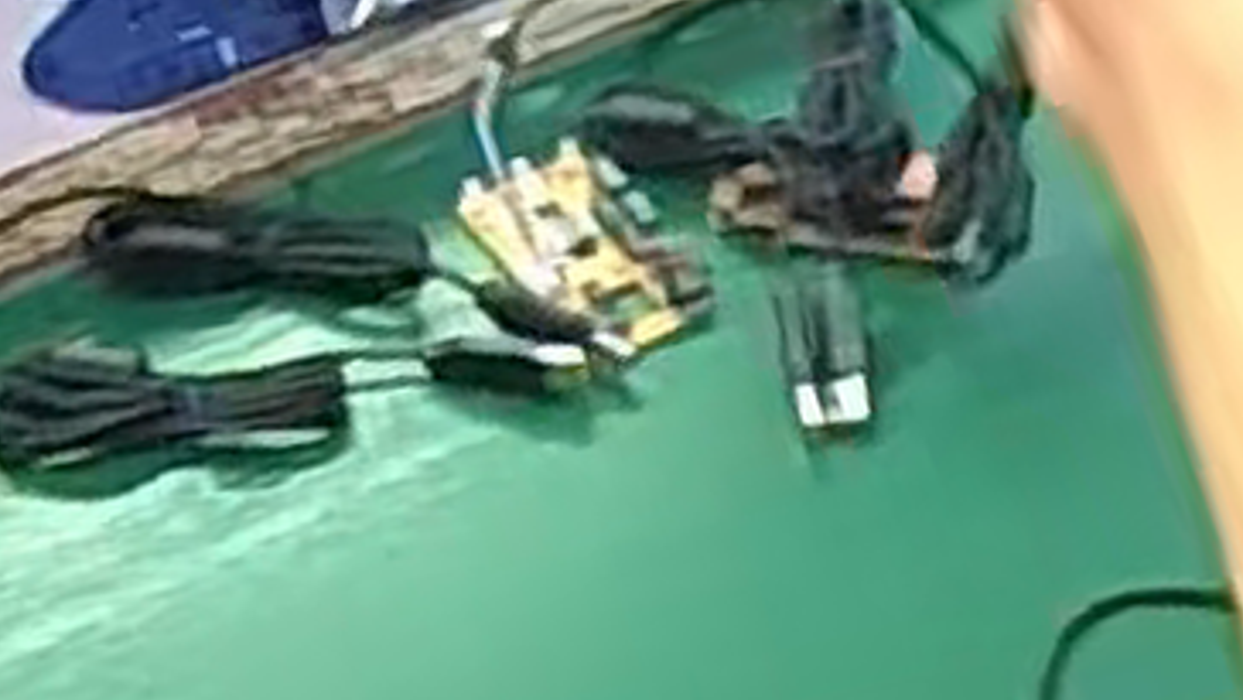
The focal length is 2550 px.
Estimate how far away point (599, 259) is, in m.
0.764
